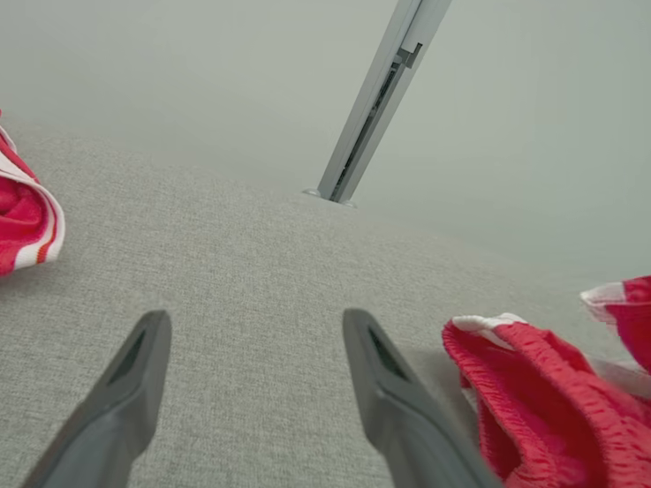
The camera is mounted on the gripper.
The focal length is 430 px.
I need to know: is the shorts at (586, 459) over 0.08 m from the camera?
Yes
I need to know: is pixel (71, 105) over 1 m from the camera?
No
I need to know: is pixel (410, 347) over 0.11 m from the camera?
Yes
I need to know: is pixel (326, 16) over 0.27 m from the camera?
Yes
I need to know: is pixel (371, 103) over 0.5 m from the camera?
Yes
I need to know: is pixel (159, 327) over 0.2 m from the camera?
No
